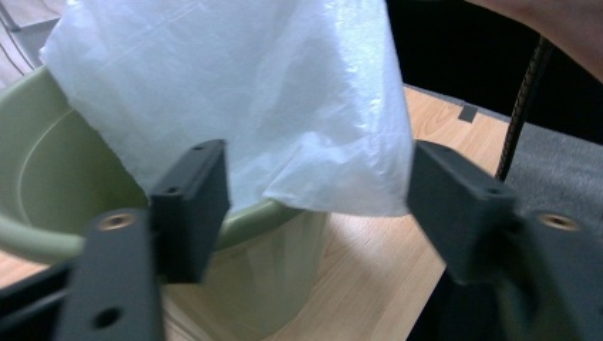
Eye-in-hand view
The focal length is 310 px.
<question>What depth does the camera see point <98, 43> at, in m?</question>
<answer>0.170 metres</answer>
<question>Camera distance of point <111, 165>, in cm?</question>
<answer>24.6 centimetres</answer>
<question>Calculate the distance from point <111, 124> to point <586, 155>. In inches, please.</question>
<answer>69.3 inches</answer>
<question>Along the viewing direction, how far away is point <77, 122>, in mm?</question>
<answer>222 millimetres</answer>
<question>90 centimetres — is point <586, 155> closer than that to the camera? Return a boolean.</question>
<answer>false</answer>
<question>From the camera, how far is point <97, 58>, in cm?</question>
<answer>17.1 centimetres</answer>
